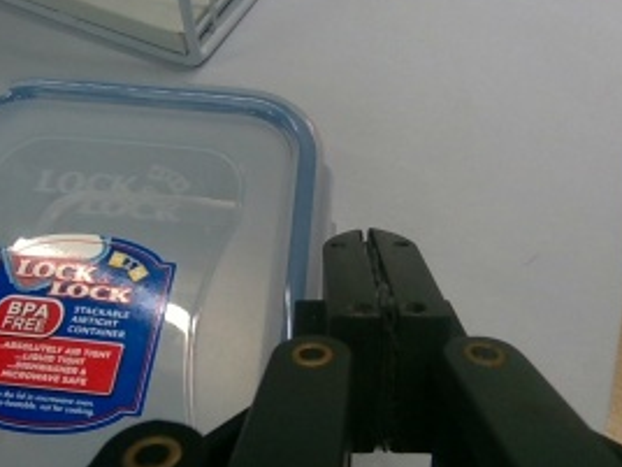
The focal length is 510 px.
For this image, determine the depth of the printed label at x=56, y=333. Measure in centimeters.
~13.7 centimetres.

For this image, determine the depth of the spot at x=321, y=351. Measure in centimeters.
~7.4 centimetres.

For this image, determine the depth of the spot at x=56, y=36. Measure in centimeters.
~20.8 centimetres.

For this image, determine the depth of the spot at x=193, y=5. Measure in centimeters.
~19.7 centimetres.

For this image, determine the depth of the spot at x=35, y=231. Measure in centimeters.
~16.0 centimetres.

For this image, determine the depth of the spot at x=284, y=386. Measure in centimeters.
~6.6 centimetres.

